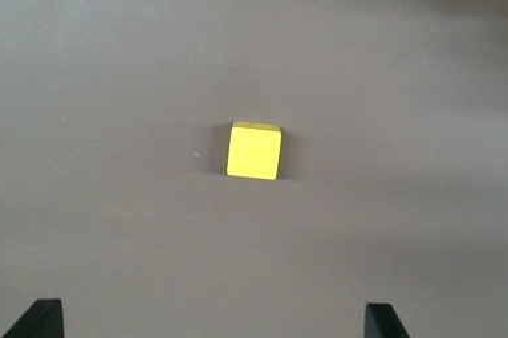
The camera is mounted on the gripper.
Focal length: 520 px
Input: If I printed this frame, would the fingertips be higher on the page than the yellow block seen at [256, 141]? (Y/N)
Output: N.
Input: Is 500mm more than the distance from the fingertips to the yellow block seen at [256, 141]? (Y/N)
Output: Y.
